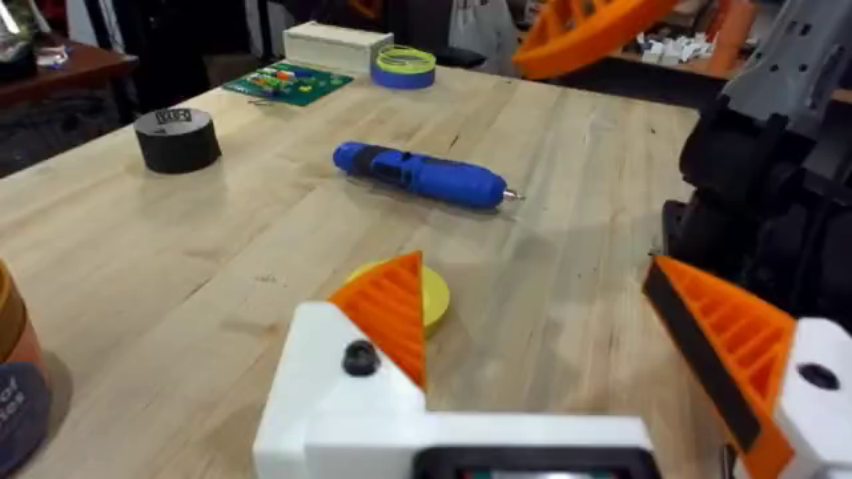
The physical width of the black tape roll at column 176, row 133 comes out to 3.2 inches.
